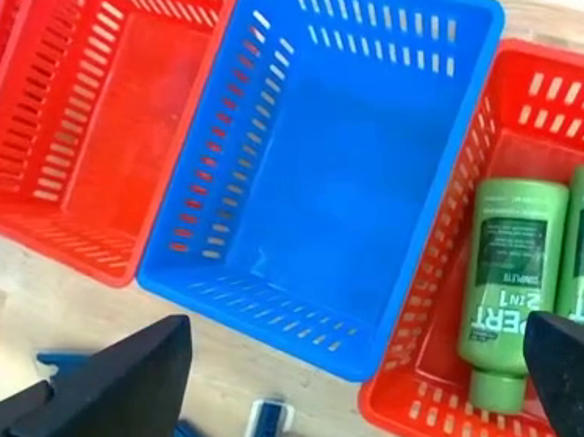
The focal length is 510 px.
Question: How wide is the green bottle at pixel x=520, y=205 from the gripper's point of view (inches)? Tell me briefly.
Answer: To fit around the green bottle at pixel x=520, y=205, the fingers should spread 1.3 inches.

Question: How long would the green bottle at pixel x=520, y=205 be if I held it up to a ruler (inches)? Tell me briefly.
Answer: The longest measurement of the green bottle at pixel x=520, y=205 is around 3.8 inches.

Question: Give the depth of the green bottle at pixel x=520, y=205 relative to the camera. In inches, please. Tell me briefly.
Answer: In camera coordinates, the green bottle at pixel x=520, y=205 has a depth of 8.2 inches.

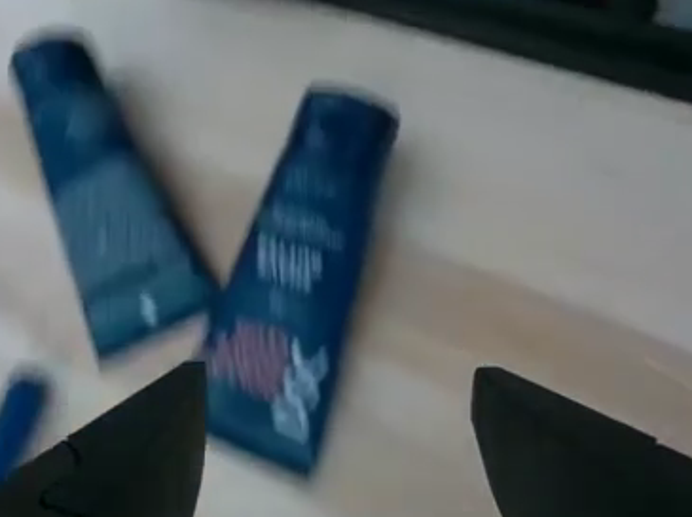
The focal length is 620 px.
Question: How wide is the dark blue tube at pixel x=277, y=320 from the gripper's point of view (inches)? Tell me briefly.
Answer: To fit around the dark blue tube at pixel x=277, y=320, the fingers should spread 1.4 inches.

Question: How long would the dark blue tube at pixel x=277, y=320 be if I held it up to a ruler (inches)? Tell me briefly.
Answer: The longest measurement of the dark blue tube at pixel x=277, y=320 is around 4.1 inches.

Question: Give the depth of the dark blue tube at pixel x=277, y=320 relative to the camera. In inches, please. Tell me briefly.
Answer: In camera coordinates, the dark blue tube at pixel x=277, y=320 has a depth of 6.6 inches.

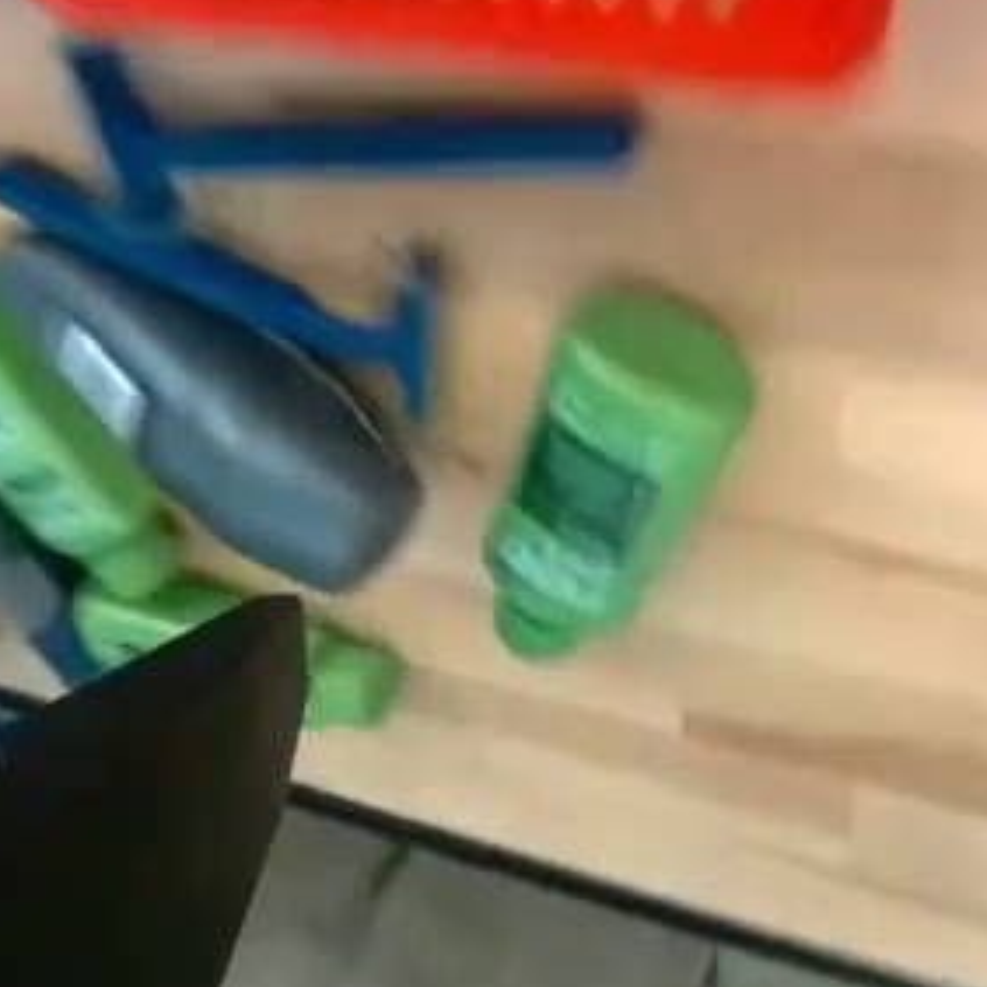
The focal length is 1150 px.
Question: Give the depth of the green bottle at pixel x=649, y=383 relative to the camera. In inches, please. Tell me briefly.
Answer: In camera coordinates, the green bottle at pixel x=649, y=383 has a depth of 8.0 inches.

